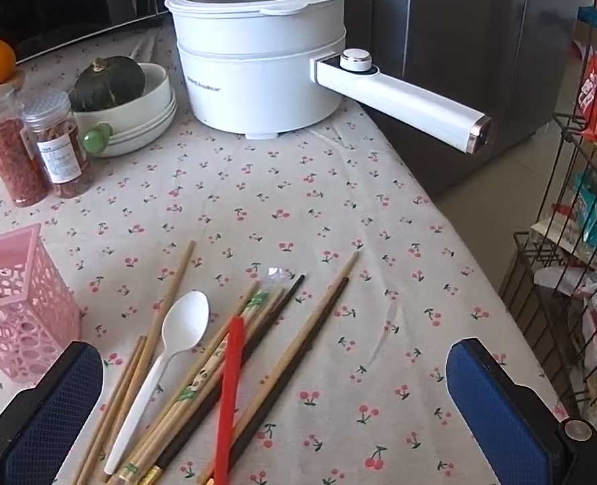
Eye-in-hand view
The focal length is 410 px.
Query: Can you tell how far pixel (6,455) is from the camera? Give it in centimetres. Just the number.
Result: 5.6
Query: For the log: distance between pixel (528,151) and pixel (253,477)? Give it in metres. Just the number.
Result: 1.139
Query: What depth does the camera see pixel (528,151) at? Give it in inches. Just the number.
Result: 41.0
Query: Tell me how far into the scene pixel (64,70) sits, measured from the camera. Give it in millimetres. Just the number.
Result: 573
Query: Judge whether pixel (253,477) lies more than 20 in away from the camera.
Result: No
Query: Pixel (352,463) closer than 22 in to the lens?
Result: Yes
